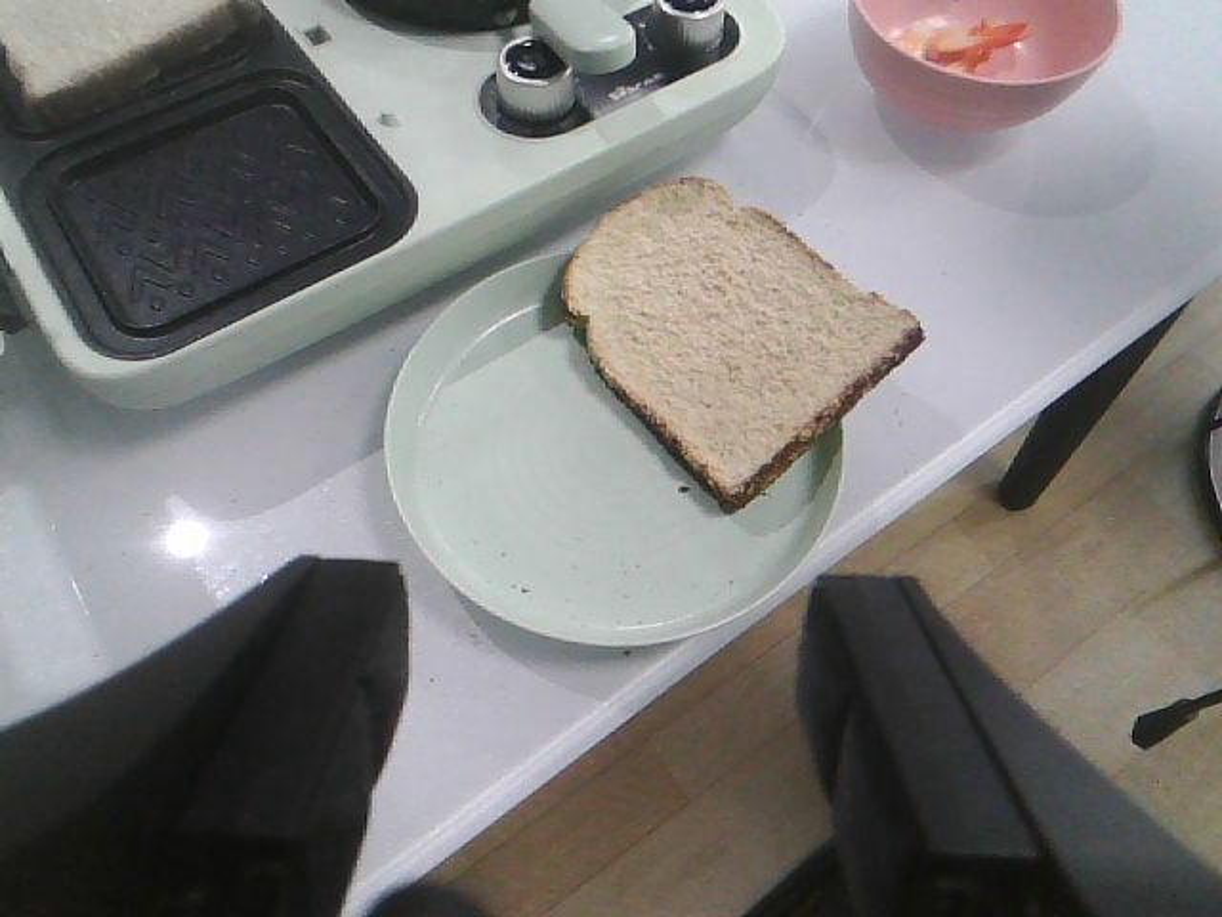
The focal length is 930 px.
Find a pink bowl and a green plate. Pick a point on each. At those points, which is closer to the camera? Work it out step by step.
Pink bowl: at (1024, 94), depth ~ 44.1 cm
Green plate: at (537, 491), depth ~ 38.1 cm
Compare the depths: 38.1 < 44.1
Closer: green plate
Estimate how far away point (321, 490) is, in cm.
38.3
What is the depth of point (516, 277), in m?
0.420
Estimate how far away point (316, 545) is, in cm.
37.1
